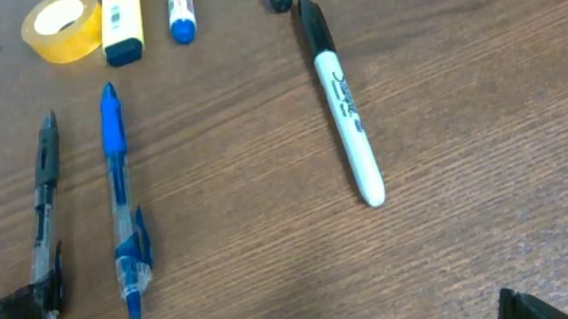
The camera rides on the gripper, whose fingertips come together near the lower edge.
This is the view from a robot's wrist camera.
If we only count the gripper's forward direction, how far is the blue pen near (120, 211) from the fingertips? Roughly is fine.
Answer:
0.12 m along the approach axis.
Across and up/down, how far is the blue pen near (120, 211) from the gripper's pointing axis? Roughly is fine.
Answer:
It's 0.08 m left and 0.05 m down.
